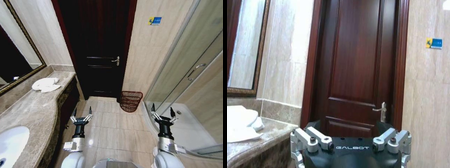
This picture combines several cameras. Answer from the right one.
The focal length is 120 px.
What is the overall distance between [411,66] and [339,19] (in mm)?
700

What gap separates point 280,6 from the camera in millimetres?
1148

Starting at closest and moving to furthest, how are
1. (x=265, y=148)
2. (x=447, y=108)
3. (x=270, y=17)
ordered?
(x=265, y=148), (x=447, y=108), (x=270, y=17)

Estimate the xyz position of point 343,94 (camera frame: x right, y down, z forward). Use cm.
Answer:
(4.0, 6.7, 107.9)

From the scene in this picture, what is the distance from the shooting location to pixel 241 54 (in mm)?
1175

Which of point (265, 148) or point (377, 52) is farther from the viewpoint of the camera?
point (377, 52)

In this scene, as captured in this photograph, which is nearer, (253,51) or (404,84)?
(404,84)

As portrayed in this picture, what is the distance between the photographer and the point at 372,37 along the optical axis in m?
1.088

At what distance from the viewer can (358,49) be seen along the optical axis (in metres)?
1.094

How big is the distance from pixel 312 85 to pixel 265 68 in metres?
0.459

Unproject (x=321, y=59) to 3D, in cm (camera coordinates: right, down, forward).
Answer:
(-16.4, -16.6, 112.6)

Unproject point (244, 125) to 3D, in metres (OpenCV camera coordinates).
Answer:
(-0.502, 0.167, 0.659)

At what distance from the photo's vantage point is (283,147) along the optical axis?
0.837 metres

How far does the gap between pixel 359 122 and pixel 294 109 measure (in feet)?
1.830

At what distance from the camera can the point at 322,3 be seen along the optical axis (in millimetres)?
1098

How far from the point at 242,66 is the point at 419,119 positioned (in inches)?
62.02

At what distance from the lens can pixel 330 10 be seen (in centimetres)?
115.3

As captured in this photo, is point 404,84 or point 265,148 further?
point 404,84

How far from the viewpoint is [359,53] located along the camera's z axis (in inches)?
42.93

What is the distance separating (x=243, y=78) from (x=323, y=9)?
879 mm

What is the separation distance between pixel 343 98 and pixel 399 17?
695 millimetres

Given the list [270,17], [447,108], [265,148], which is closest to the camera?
[265,148]

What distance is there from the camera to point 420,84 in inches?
36.07
